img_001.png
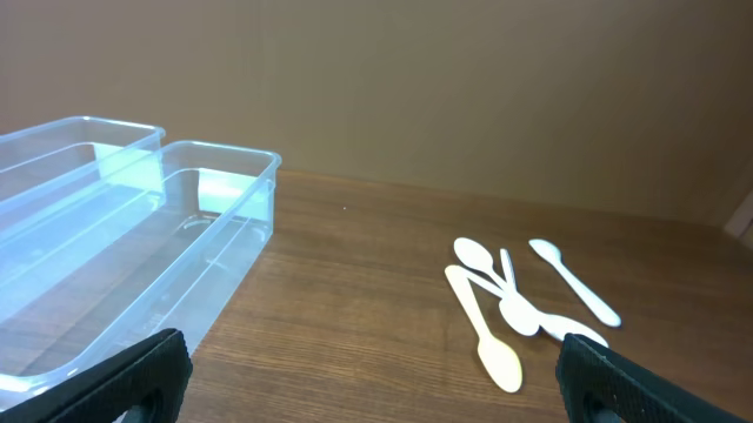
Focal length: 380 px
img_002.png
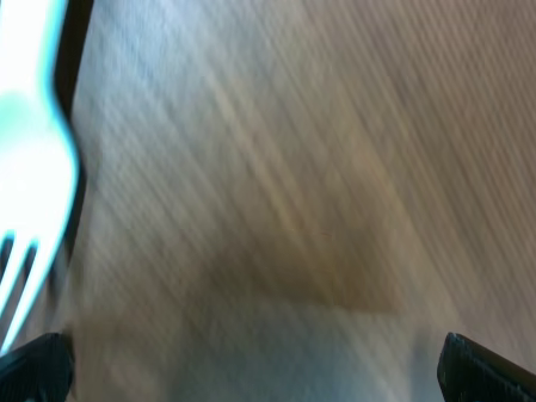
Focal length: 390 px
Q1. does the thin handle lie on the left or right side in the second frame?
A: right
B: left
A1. B

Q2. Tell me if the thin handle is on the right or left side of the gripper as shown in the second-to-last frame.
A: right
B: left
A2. A

